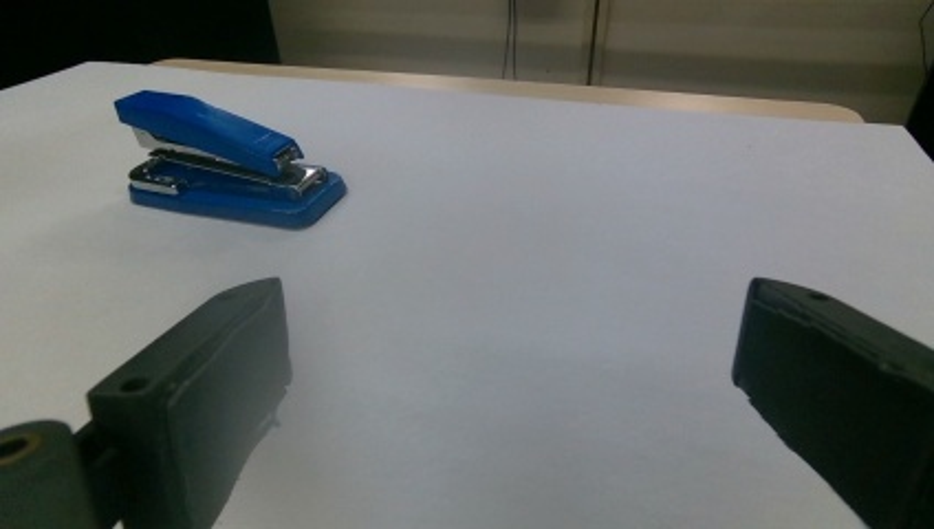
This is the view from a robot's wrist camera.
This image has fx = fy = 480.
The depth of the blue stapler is 0.27 metres.
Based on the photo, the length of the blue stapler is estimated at 0.13 metres.
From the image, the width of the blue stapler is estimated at 0.06 metres.
